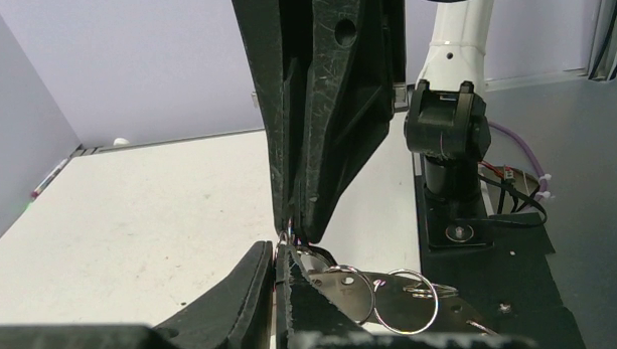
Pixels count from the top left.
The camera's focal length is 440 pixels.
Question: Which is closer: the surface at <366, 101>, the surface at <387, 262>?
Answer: The closer one is the surface at <366, 101>.

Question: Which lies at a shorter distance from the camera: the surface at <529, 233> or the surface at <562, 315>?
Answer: That's the surface at <562, 315>.

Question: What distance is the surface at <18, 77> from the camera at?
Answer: It's 34.0 in away.

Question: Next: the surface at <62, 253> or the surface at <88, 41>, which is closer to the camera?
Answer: The surface at <62, 253>, I think.

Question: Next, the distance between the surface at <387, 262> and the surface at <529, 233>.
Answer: 6.3 in or so.

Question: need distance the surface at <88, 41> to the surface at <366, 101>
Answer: approx 33.4 in

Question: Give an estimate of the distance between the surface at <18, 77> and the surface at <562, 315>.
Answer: I'd say 39.3 in.

